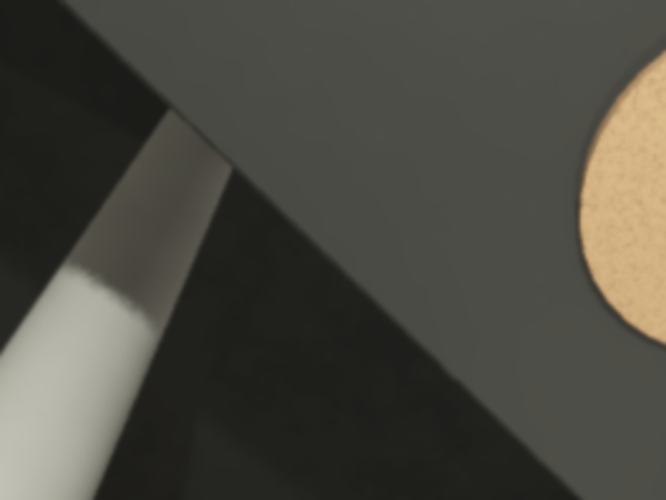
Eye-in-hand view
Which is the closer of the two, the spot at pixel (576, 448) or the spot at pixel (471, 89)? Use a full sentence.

Between the spot at pixel (471, 89) and the spot at pixel (576, 448), the nearer to the camera turns out to be the spot at pixel (471, 89).

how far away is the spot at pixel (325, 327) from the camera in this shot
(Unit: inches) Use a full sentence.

From the viewpoint of this photo, the spot at pixel (325, 327) is 45.5 inches away.

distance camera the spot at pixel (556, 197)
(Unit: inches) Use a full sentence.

The z-distance from the camera to the spot at pixel (556, 197) is 8.8 inches.

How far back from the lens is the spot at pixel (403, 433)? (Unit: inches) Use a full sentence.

The spot at pixel (403, 433) sits 48.7 inches from the camera.

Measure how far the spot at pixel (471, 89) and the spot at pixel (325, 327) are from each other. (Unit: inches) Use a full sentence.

As the crow flies, the spot at pixel (471, 89) to the spot at pixel (325, 327) is 37.7 inches.

